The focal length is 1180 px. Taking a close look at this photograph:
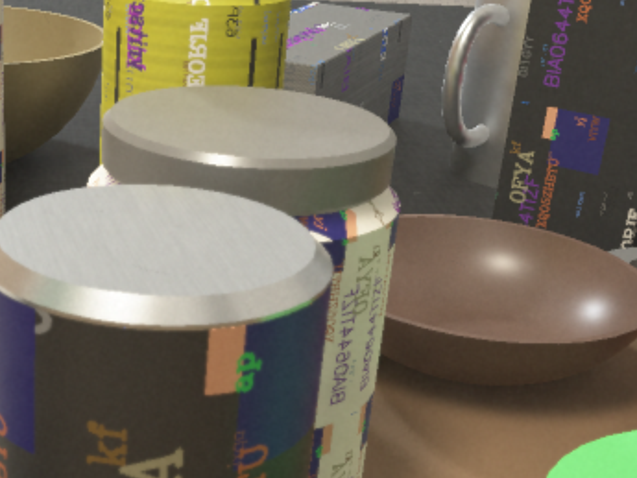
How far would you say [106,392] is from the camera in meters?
0.21

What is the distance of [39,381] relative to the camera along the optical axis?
0.22 meters

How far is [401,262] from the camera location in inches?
20.05

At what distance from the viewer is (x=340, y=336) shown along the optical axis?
31.2 centimetres

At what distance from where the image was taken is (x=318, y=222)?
0.980 ft
